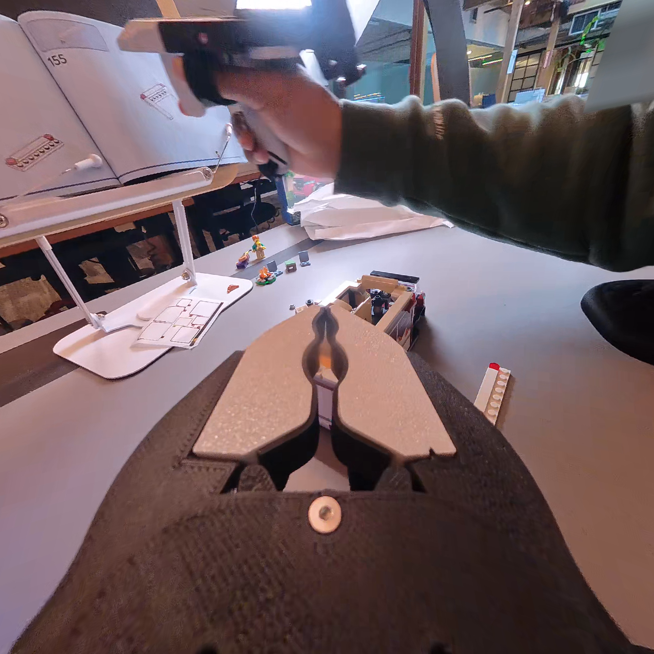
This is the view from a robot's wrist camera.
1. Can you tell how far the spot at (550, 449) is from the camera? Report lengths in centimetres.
17.7 cm
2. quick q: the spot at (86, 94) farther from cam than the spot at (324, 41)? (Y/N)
Y
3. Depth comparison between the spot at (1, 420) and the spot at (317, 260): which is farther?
The spot at (317, 260)
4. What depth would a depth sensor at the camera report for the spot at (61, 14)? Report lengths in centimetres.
23.0 cm
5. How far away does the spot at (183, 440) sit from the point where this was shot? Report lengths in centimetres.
6.6 cm
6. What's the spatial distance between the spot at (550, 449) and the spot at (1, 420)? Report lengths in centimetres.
45.7 cm
